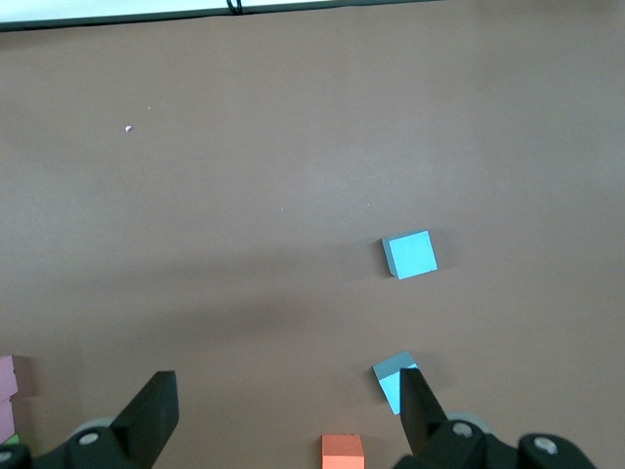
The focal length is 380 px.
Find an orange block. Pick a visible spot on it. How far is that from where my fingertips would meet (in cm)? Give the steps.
Where the fingertips would meet: at (289, 373), depth ~ 16.4 cm
Orange block: at (342, 449), depth ~ 57.9 cm
Ahead = object depth - fingertip depth = 57.9 - 16.4 = 41.5 cm
Right of the fingertips ~ 5.3 cm
Down from the fingertips ~ 27.0 cm
Distance = sqrt(ahead**2 + right**2 + down**2) = sqrt(41.5**2 + 5.3**2 + 27.0**2) = 49.8 cm
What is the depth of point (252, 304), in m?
0.606
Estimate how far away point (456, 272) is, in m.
0.608
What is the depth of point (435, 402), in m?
0.121
